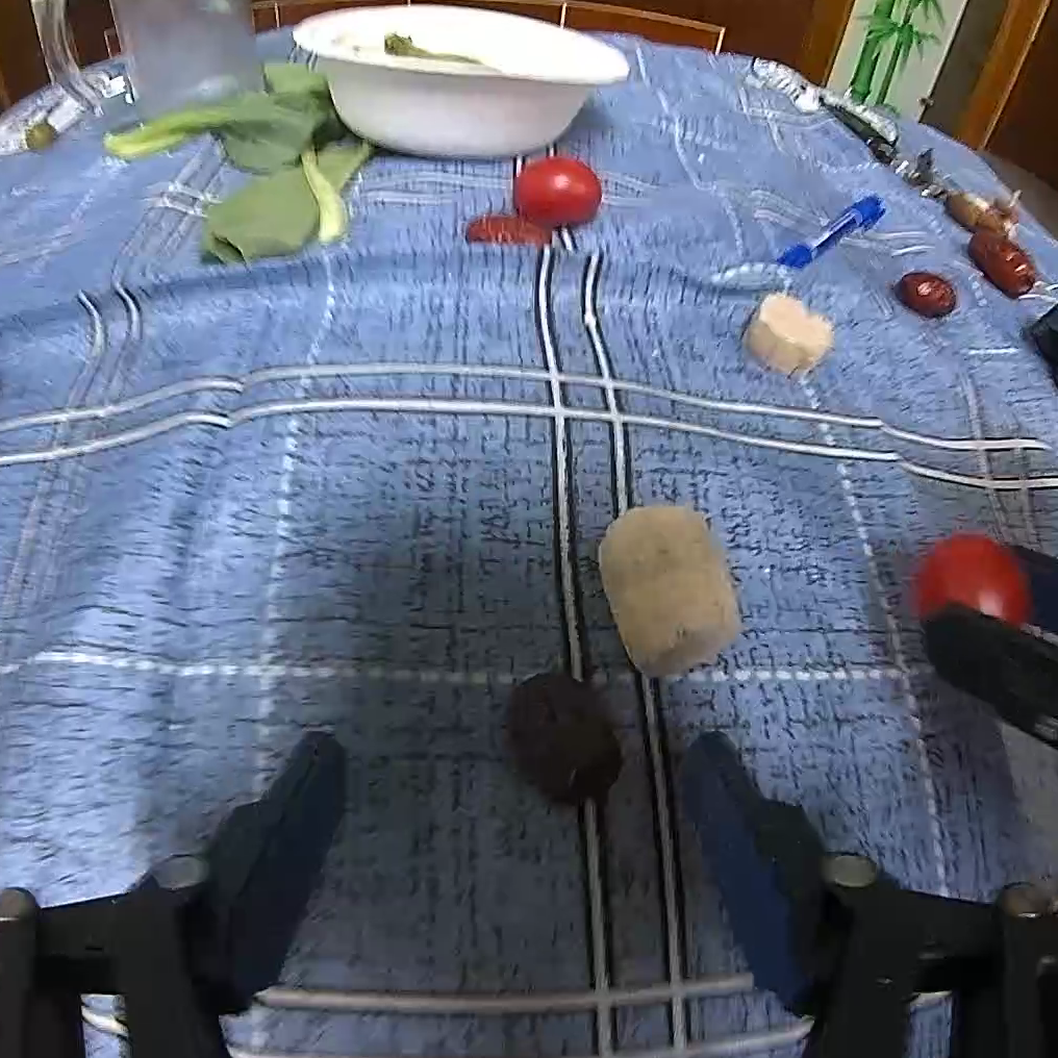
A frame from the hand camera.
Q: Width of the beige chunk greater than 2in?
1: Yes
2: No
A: 2
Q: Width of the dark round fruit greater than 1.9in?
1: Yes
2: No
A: 2
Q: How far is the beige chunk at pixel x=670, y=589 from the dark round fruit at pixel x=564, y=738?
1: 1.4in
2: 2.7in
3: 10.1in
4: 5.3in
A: 1
